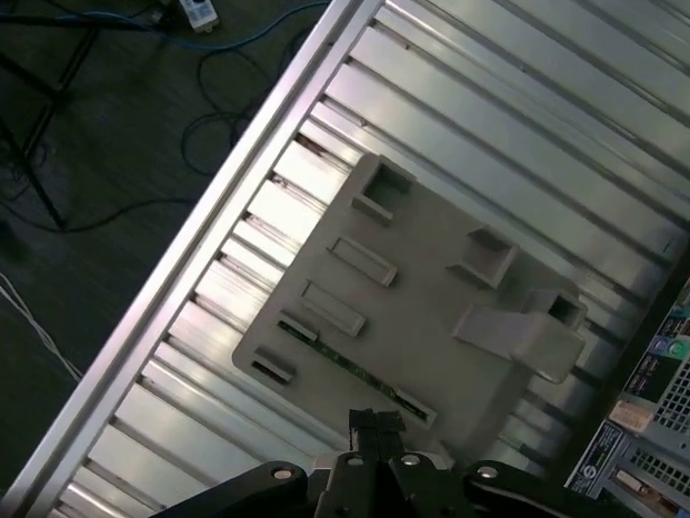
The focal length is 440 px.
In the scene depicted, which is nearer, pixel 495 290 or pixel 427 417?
pixel 427 417

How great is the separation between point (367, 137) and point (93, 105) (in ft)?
3.718

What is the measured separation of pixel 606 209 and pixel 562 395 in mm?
163

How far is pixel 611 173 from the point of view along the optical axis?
37.7 centimetres

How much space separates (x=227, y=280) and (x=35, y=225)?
3.639ft

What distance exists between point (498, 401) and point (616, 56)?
1.040 ft

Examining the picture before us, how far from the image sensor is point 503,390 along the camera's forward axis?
36.0 cm

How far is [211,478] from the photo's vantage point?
358mm

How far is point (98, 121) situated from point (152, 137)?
0.510 ft

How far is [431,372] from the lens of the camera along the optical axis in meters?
0.358

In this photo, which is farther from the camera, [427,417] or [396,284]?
[396,284]

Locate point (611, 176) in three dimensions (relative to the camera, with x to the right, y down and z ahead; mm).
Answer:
(231, -72, 378)

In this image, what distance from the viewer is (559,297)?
0.330 meters

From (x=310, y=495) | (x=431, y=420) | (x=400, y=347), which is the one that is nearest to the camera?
(x=310, y=495)

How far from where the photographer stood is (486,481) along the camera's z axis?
4.18 inches

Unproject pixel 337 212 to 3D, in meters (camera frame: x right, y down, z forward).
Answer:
(-0.006, -0.038, 0.362)

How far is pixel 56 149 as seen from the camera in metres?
1.193

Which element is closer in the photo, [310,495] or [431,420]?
[310,495]

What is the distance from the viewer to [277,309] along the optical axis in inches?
14.01

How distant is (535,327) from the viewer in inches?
8.89

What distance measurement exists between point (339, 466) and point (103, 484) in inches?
13.48

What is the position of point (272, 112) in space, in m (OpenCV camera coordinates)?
(-0.061, -0.123, 0.372)

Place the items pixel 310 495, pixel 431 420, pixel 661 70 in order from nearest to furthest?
1. pixel 310 495
2. pixel 431 420
3. pixel 661 70
